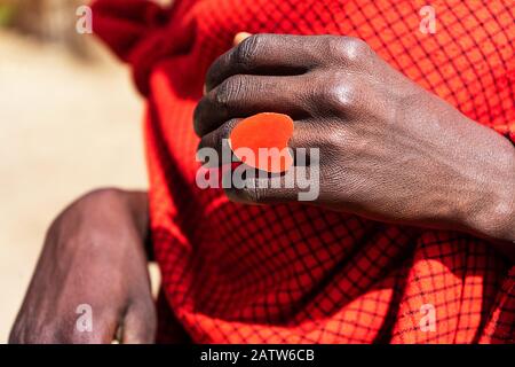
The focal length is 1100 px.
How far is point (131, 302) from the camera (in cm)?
75.1
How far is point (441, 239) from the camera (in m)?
0.660
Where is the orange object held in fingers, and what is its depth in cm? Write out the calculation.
Pixel: (263, 141)
Edge pixels: (232, 131), (292, 157)
Apparent span = sqrt((292 - 232)^2 + (157 - 131)^2) = 65 px
True span: about 3.6 cm
Distance = focal length * true span / apparent span = 1100 * 3.6 / 65 = 60.9 cm
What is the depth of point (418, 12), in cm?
66.3
